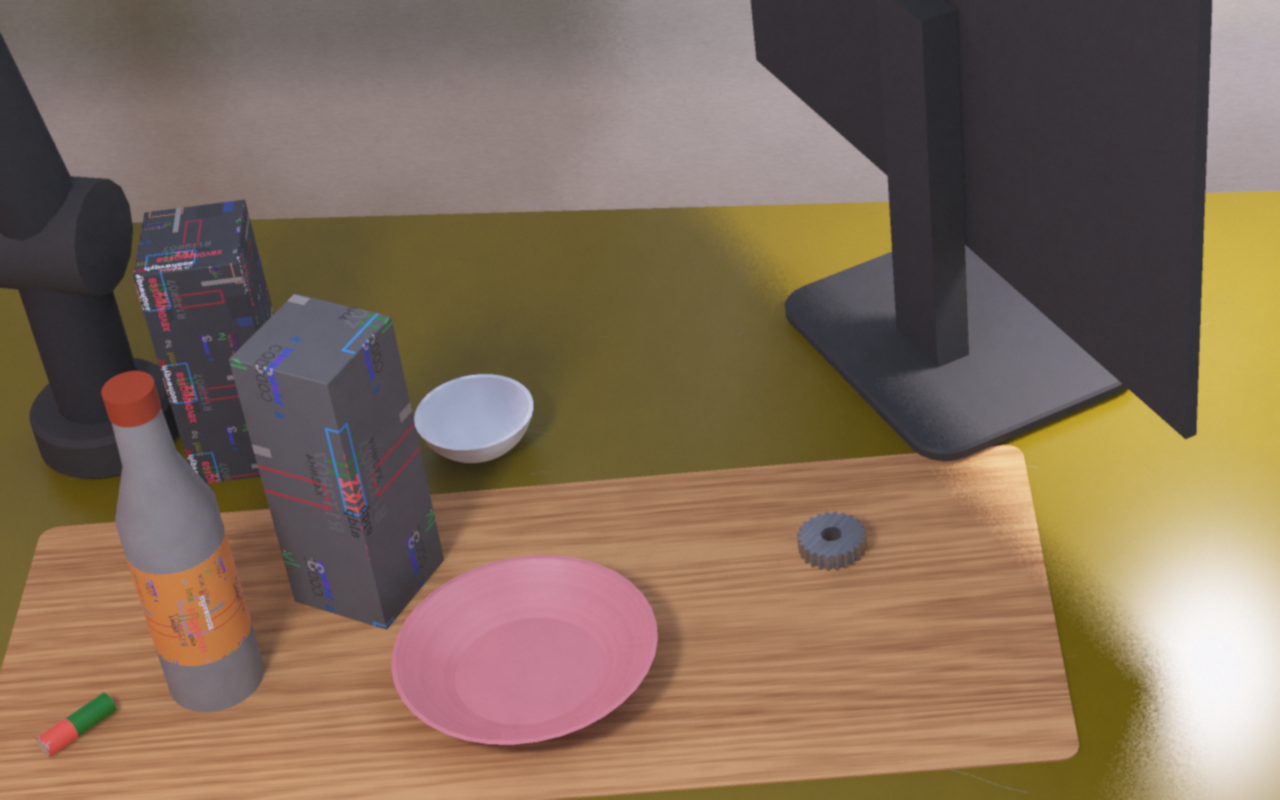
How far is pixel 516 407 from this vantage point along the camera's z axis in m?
1.689

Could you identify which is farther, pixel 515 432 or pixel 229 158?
pixel 229 158

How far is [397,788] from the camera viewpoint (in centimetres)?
144.2

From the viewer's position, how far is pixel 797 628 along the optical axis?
4.950ft

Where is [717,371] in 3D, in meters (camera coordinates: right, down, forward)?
(0.054, -0.020, 1.720)

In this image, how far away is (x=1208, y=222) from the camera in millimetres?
1793

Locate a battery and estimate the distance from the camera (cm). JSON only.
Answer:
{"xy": [76, 724], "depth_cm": 149.6}

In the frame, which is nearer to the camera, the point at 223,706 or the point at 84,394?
the point at 223,706

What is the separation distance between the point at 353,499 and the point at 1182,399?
49.5 cm

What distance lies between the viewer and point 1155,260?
55.47 inches

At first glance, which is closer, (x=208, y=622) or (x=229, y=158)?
(x=208, y=622)

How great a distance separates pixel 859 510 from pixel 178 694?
445 millimetres

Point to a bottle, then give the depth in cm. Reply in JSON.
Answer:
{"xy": [179, 557], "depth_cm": 143.2}

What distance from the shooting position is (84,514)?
1675mm

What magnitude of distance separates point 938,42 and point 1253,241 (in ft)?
1.212

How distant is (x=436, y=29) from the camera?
196.6cm

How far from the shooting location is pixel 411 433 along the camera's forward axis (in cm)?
152.2

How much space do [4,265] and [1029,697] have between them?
714mm

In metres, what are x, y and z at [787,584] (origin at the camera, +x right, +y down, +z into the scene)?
(0.092, 0.115, 1.540)
